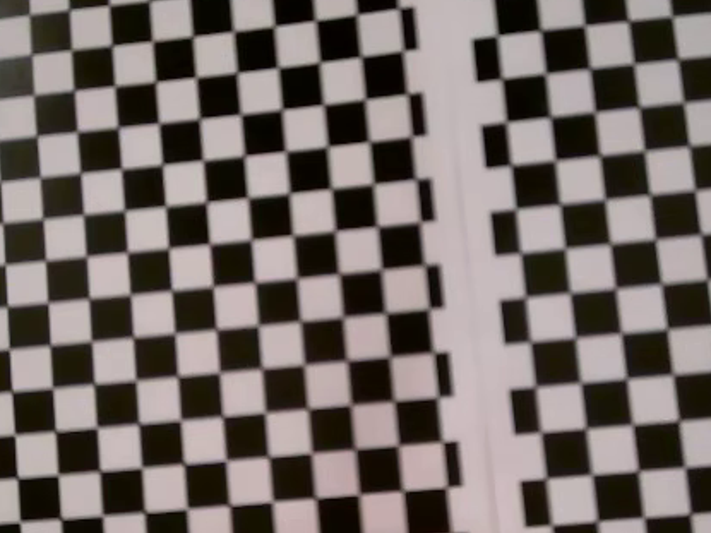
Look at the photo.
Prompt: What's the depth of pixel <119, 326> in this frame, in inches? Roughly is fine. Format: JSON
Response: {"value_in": 4}

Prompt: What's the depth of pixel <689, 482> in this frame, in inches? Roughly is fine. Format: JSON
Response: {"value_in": 4}

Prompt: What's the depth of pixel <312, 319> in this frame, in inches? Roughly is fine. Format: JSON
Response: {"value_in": 4}

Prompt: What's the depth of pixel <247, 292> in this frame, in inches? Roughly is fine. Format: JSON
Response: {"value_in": 4}

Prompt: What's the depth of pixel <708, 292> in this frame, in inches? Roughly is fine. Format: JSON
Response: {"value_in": 4}

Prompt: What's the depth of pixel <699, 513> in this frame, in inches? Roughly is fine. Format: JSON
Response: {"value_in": 4}

